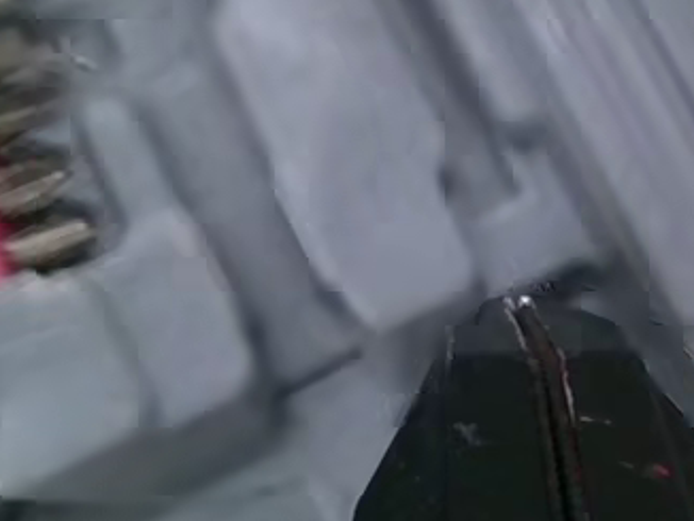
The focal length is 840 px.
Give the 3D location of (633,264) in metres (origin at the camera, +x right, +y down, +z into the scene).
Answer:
(0.035, 0.000, 0.099)

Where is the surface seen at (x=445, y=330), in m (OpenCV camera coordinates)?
(0.012, 0.008, 0.099)

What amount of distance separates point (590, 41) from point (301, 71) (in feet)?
0.120

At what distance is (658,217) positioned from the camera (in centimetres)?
9.8

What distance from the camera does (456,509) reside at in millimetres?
61

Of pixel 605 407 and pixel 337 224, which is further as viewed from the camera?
pixel 337 224

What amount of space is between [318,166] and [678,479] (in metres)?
0.057

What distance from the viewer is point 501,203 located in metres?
0.103

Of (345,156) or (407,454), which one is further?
(345,156)

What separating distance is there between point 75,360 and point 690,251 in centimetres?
7.2

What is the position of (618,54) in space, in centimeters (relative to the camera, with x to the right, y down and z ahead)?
(3.4, -2.6, 10.2)

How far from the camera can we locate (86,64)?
10.7 cm

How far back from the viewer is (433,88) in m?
0.102

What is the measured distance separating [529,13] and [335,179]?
32 millimetres

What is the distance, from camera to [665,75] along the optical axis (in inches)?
4.05

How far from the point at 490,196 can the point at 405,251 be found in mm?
14

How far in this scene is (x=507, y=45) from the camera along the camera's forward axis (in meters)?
0.102

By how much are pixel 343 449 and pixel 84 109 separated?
0.170ft

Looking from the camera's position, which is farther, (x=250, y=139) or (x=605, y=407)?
(x=250, y=139)

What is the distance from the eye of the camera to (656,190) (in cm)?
9.9

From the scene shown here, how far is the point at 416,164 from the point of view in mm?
100
